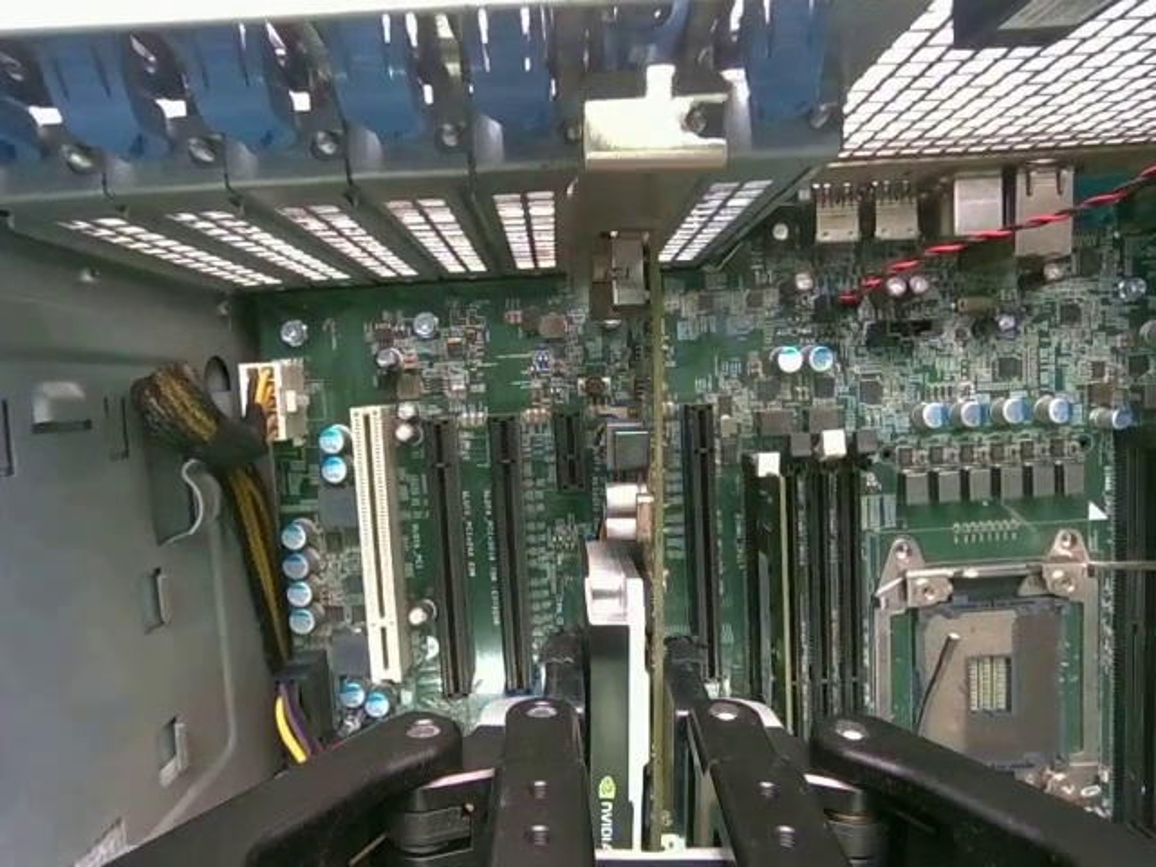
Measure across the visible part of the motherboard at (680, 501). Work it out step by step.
Physical size ≈ 27.9 cm
Endpoints: (279, 488), (1119, 516)
Size in the image = √((1119 − 279)² + (516 − 488)²) = 840 px
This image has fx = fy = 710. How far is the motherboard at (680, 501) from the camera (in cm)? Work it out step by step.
Depth = focal length × physical size ÷ size in the image = 710 × 27.9 ÷ 840 = 23.6 cm
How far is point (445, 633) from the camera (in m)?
0.23
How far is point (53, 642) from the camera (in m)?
0.14
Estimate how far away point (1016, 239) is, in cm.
20.0
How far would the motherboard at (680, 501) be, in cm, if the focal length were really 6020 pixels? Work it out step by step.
Depth = focal length × physical size ÷ size in the image = 6020 × 27.9 ÷ 840 = 199.9 cm
